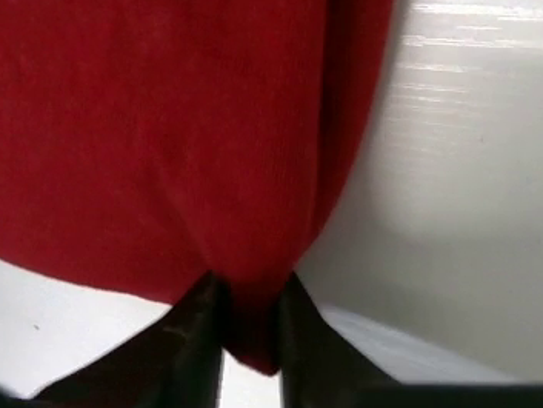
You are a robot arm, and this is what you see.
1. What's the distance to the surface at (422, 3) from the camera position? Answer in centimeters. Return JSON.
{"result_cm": 11}
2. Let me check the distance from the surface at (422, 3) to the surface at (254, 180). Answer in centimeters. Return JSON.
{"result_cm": 5}
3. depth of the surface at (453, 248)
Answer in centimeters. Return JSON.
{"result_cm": 13}
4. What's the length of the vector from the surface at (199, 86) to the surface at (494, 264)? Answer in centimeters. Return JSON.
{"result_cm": 7}
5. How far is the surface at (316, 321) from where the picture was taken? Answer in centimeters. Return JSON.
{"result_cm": 11}
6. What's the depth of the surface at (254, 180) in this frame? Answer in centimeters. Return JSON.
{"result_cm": 12}
